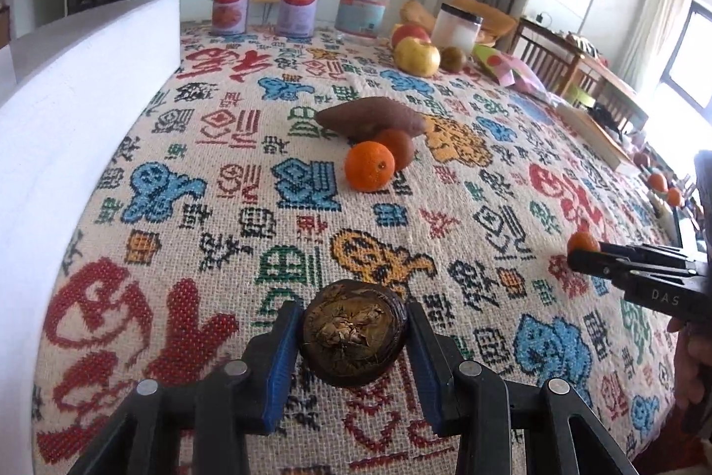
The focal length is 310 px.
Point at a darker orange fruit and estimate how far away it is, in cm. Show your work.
Position in the image: (398, 146)
Opposite edges: (386, 129), (410, 163)
Size in the image = √((410 − 386)² + (163 − 129)²) = 42 px
Actual size ≈ 3.0 cm
Distance from the camera = focal length × actual size / size in the image = 310 × 3.0 / 42 = 22.1 cm
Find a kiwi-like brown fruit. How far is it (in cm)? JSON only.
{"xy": [453, 58], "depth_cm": 44.2}
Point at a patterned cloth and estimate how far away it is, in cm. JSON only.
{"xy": [236, 221], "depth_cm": 17.0}
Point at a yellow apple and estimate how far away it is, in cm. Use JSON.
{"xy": [417, 56], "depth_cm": 37.0}
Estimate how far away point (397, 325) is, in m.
0.10
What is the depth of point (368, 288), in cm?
10.9
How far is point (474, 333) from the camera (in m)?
0.15
